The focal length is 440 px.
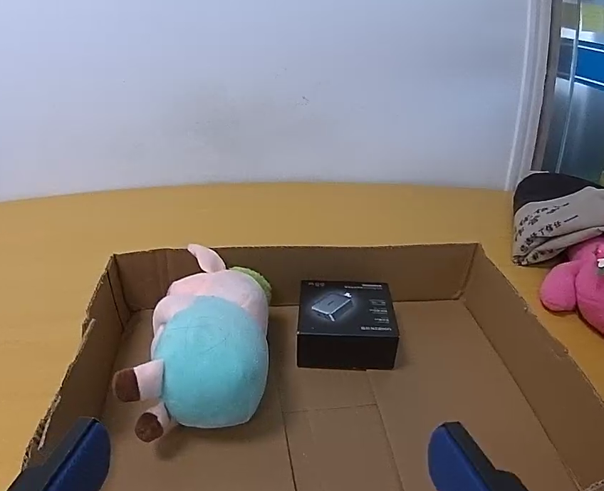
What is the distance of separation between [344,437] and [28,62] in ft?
3.02

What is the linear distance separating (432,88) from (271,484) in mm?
895

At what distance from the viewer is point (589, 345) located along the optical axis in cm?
48.8

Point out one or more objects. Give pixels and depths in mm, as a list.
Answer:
- cardboard tray (529, 323): 405 mm
- plush pig (210, 346): 309 mm
- black box (349, 321): 426 mm

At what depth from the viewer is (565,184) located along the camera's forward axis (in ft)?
2.59

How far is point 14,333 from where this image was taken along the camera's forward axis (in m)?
0.44

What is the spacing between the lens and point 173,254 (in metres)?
0.46

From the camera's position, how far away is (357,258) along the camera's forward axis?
503 mm

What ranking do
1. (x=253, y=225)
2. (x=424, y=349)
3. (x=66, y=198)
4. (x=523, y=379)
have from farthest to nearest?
(x=66, y=198) → (x=253, y=225) → (x=424, y=349) → (x=523, y=379)

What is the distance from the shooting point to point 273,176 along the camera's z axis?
3.173 feet

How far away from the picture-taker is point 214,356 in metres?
0.30

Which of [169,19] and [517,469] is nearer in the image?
[517,469]

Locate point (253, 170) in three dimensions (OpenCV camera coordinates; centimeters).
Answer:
(-10.6, -16.6, 95.3)

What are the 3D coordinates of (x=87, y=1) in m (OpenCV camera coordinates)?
(-0.420, -0.518, 0.716)

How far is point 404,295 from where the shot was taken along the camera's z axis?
0.54m

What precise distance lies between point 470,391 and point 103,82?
2.818 feet

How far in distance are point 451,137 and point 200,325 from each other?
866 millimetres

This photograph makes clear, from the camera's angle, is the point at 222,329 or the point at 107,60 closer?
the point at 222,329
